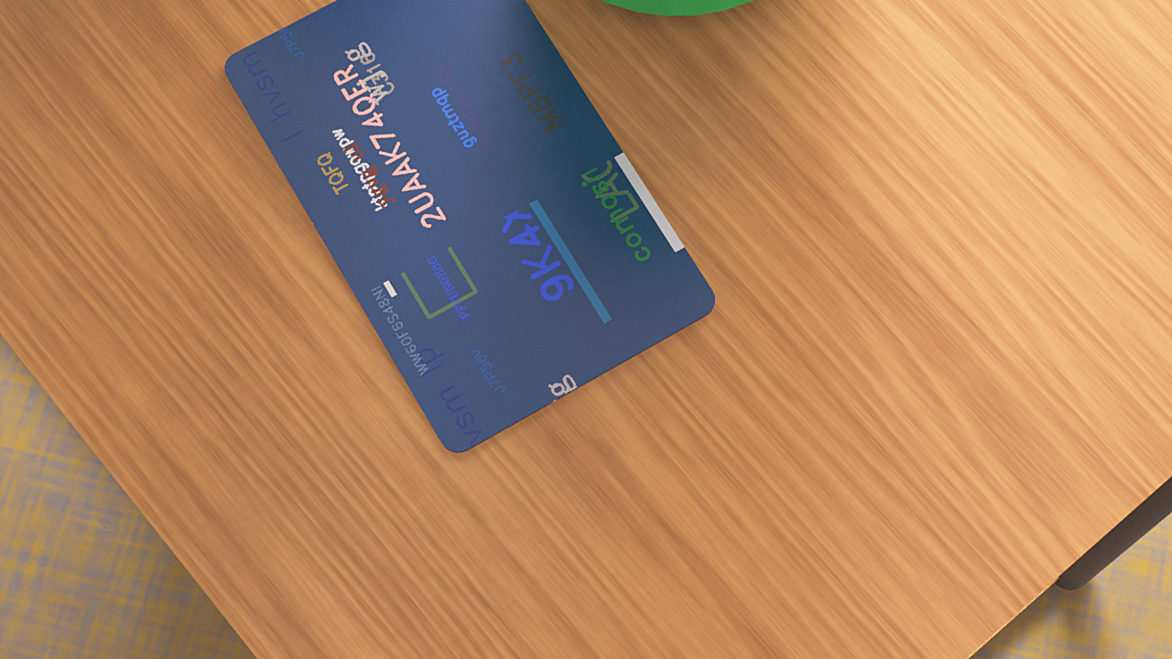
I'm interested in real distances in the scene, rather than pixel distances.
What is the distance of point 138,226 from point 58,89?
31 mm

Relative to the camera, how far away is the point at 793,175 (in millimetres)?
360

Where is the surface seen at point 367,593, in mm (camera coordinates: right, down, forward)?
(-36, 44, 337)

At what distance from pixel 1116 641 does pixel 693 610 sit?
0.34 metres

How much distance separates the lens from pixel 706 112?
36.4 cm

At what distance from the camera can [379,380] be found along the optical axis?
0.35 meters

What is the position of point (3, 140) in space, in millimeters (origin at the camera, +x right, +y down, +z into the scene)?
(-104, -34, 362)

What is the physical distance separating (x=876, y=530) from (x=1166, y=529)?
13.16 inches

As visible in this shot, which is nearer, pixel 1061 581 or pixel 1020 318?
pixel 1020 318

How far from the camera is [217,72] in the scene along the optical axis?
0.37m

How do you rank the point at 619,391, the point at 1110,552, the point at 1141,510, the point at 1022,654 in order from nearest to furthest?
the point at 619,391, the point at 1141,510, the point at 1110,552, the point at 1022,654

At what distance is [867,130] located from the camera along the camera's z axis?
0.36 m

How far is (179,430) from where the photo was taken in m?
0.35

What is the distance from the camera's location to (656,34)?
1.211 feet

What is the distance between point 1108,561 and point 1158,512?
0.209ft

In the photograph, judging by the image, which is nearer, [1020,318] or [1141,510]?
[1020,318]

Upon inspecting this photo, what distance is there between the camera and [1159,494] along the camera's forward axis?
524 millimetres

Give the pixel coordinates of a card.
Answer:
(469, 202)
